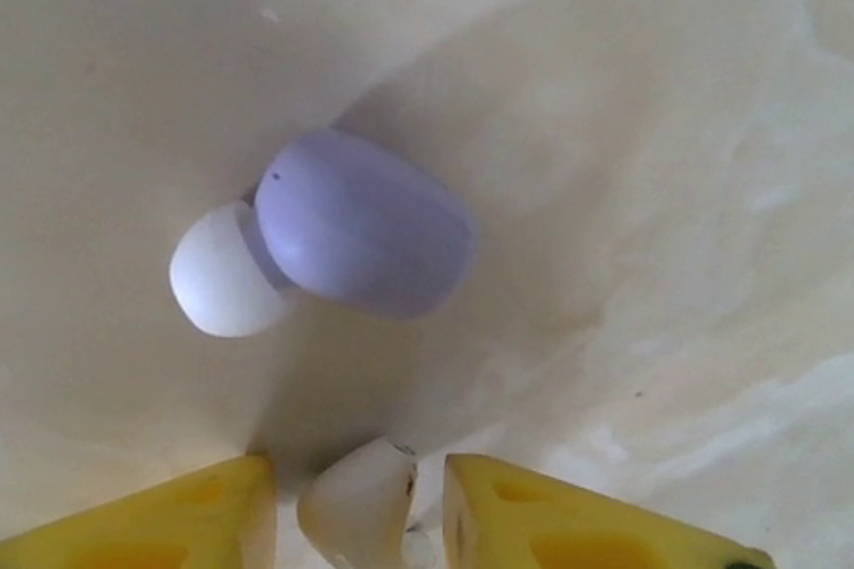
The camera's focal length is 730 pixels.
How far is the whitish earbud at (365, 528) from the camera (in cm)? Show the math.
Physical span: about 1.4 cm
Edges: (325, 559), (414, 492)
Apparent span = sqrt((414 - 325)^2 + (559 - 492)^2) = 111 px
Distance from the camera = focal length * physical span / apparent span = 730 * 1.4 / 111 = 9.2 cm
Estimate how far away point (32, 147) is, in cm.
6.0
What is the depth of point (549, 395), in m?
0.104
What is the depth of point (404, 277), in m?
0.063
